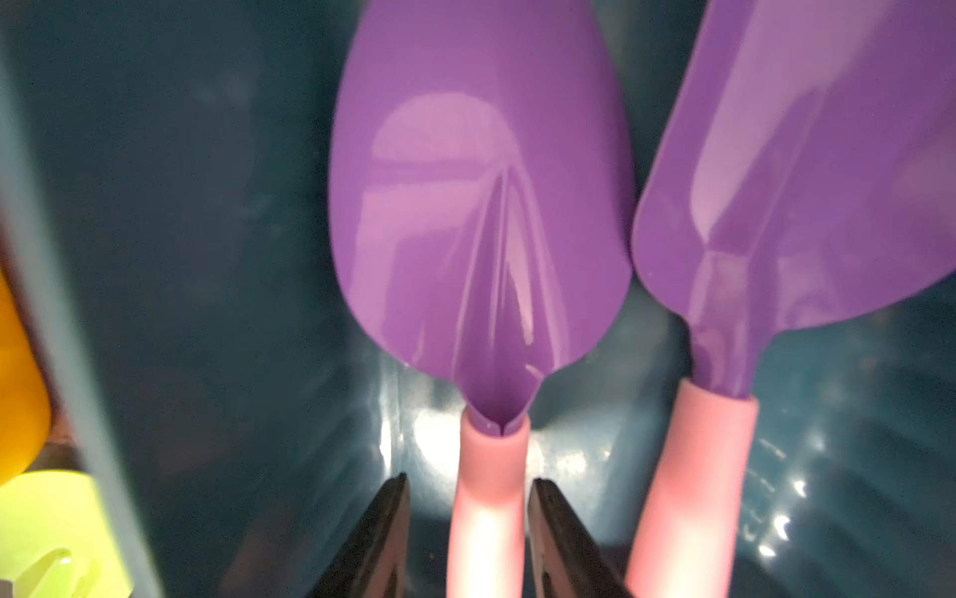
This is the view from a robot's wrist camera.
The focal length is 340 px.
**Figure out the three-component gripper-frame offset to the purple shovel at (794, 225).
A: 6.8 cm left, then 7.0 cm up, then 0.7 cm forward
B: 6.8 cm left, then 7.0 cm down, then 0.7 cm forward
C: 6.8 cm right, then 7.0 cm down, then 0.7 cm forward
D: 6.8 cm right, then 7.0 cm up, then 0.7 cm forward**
D

